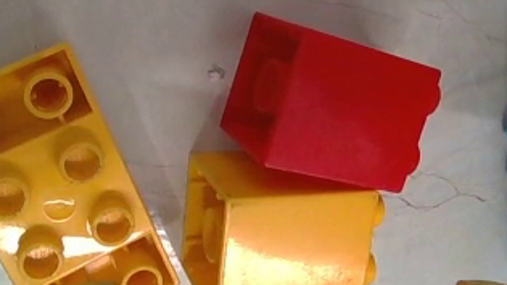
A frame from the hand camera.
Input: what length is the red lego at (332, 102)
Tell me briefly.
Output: It's about 48 millimeters long.
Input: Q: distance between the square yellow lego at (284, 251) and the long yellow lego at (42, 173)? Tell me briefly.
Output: About 55 millimeters apart.
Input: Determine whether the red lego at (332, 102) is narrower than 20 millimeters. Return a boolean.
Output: false
